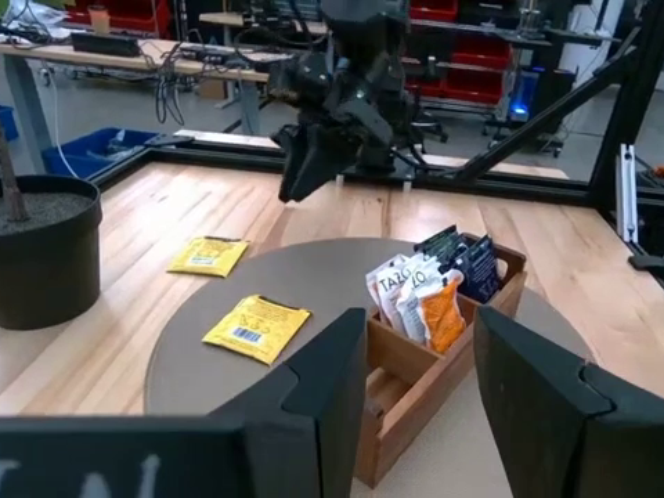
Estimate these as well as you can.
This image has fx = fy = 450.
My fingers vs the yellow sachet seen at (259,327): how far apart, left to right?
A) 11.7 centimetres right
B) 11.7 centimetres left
B) 11.7 centimetres left
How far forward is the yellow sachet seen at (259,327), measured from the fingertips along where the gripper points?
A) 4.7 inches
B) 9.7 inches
B) 9.7 inches
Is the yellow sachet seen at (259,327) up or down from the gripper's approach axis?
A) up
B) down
B) down
